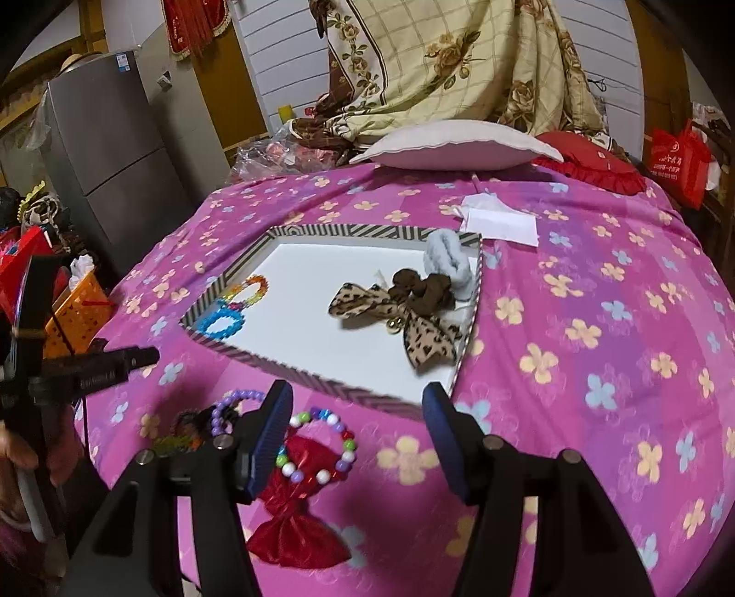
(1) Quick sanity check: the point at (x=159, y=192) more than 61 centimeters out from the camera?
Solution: Yep.
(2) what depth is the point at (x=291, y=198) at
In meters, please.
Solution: 0.647
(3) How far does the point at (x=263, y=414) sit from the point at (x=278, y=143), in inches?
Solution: 43.6
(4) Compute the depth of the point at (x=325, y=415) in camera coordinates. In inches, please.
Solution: 8.8
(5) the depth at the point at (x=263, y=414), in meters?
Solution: 0.090
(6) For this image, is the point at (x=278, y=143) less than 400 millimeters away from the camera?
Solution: Nope.
